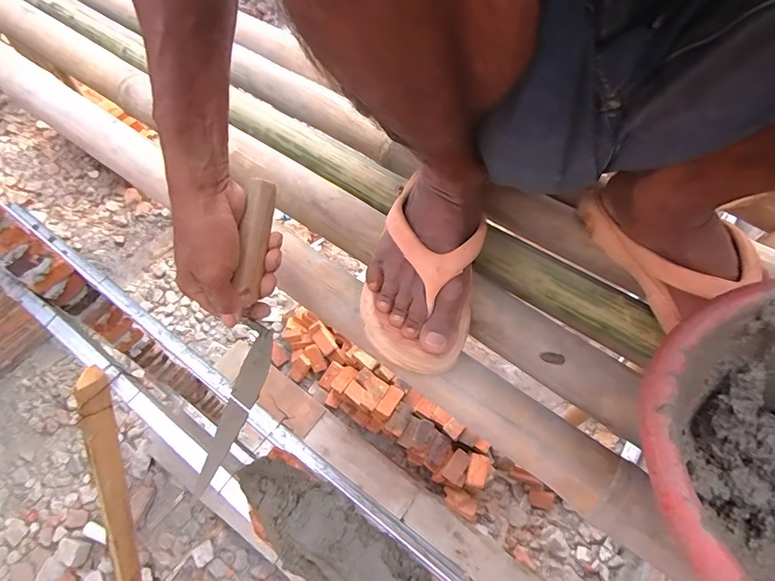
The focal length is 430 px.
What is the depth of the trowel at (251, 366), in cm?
41.5
